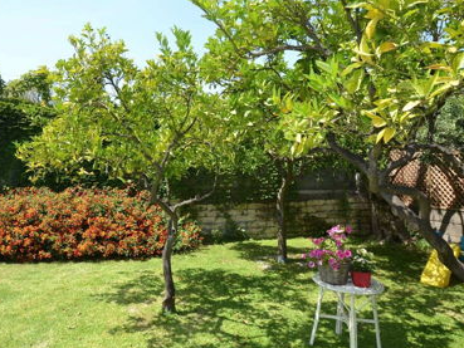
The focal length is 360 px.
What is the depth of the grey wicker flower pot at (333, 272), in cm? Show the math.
Endpoints: (317, 274), (348, 274)
True span ~ 36.5 cm
Span in pixels = 348 - 317 = 31 px
Depth = focal length * true span / span in pixels = 360 * 36.5 / 31 = 423.9 cm
